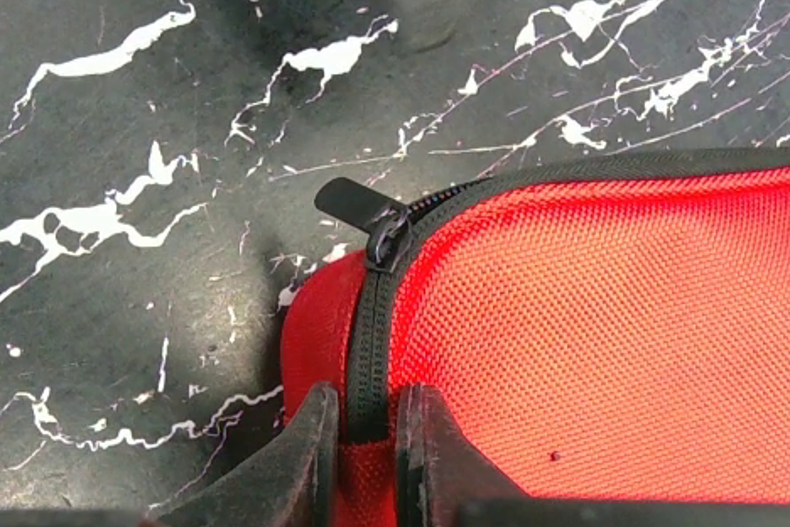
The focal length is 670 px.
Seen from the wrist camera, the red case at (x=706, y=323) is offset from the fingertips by 82 mm right.
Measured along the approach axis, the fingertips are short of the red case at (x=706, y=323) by 22 mm.
